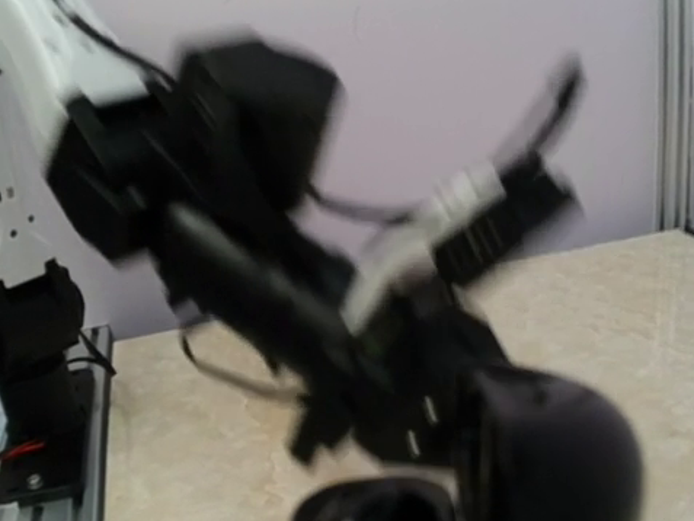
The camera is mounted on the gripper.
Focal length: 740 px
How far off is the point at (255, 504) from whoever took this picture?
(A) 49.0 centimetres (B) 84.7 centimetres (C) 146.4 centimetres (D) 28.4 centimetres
A
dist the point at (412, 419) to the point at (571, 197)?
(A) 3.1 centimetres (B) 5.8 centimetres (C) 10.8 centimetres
C
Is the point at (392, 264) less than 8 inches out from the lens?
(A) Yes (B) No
B
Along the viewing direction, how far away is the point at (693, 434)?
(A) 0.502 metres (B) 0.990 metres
A
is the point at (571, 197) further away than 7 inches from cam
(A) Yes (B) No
A
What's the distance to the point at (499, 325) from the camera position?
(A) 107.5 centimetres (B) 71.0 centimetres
B
